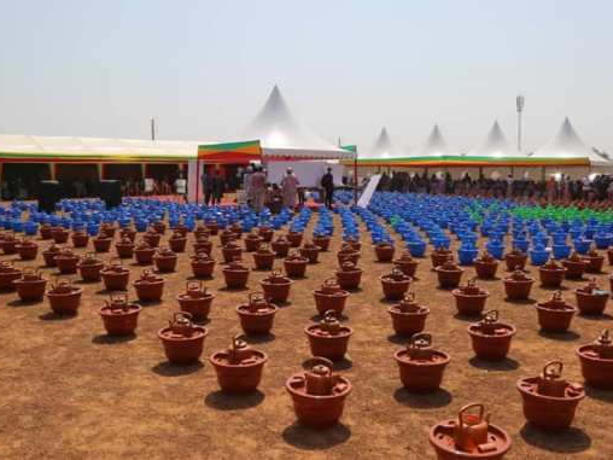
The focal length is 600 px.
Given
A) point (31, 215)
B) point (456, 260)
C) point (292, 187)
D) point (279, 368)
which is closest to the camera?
point (279, 368)

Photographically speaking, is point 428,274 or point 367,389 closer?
point 367,389

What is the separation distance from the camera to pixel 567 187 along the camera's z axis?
35.1 meters

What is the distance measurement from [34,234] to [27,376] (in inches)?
528

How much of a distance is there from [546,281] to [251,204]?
16.2m

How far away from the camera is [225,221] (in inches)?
785

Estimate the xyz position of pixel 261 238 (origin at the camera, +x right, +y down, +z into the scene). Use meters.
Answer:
(-1.21, 0.23, 16.16)

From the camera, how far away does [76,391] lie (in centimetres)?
611

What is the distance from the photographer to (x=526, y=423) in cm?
517

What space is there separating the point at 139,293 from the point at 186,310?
1.57 metres

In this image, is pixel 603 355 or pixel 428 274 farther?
pixel 428 274

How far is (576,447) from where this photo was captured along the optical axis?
15.5ft

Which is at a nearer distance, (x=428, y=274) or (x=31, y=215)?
(x=428, y=274)

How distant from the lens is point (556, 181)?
3669 centimetres

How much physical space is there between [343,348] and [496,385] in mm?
1724

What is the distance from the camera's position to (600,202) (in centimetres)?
3200

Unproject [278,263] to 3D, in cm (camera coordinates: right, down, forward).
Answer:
(-65, 78, 1389)

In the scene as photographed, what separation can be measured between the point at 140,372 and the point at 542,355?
4.66 metres

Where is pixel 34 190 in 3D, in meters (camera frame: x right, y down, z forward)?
(-16.68, -2.45, 37.55)

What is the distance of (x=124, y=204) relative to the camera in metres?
28.9

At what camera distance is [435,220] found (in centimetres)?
2117

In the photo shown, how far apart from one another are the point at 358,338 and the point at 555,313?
263cm

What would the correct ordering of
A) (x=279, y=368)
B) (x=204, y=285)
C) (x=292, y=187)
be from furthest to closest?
(x=292, y=187) > (x=204, y=285) > (x=279, y=368)
